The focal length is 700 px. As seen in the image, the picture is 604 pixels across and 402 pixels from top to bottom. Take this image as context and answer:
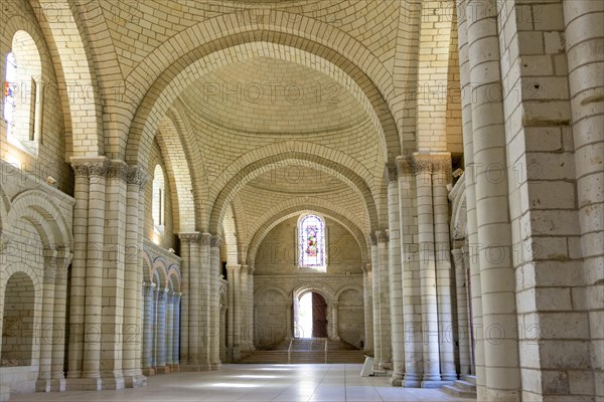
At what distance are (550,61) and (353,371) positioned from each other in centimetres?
2073

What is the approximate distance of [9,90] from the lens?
16391 mm

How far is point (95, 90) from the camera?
58.9ft

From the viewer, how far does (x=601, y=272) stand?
673 centimetres

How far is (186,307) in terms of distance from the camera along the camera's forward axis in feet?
91.5

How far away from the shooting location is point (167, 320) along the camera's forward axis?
87.8 ft

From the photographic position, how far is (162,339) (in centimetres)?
2600

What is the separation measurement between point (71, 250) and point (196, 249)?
1116cm

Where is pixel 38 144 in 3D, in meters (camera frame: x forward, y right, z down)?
(16.75, -6.29, -1.36)

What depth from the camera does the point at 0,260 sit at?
1385 centimetres

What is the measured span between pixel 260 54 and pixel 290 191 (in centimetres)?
1771

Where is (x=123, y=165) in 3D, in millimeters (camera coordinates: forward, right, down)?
(18031, -4593, -919)

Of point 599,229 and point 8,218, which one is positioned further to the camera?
point 8,218

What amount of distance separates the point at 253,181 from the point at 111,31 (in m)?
18.7

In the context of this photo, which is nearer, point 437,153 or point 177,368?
point 437,153

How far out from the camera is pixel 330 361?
120ft

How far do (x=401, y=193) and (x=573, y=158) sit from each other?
10.6m

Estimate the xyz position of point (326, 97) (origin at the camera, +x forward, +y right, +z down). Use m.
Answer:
(27.75, 0.98, -4.08)

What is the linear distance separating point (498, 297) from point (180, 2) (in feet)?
44.2

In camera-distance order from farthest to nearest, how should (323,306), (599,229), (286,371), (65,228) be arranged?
(323,306) → (286,371) → (65,228) → (599,229)

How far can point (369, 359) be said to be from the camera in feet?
75.8

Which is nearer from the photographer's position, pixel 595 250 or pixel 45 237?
pixel 595 250

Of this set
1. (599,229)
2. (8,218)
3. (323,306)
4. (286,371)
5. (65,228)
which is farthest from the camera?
(323,306)
